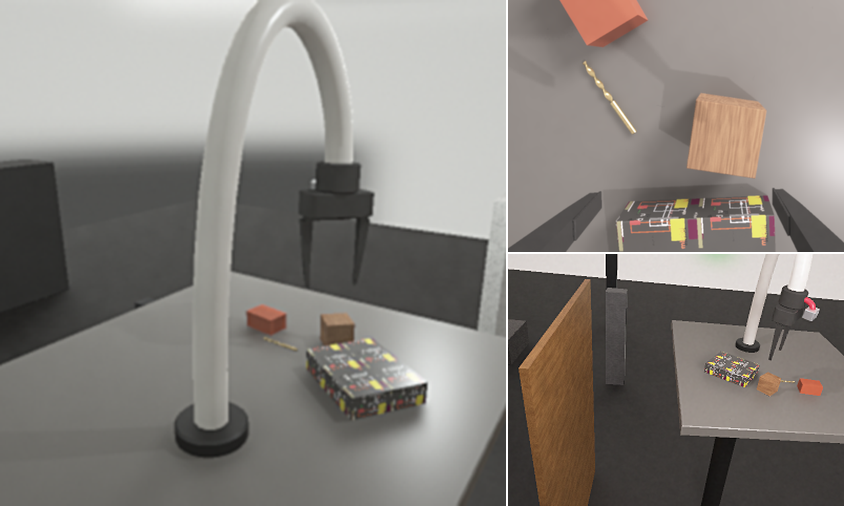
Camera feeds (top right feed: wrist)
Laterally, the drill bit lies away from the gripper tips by 67 mm left.
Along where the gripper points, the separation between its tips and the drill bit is 105 mm.
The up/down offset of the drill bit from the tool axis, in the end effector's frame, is 35 mm up.
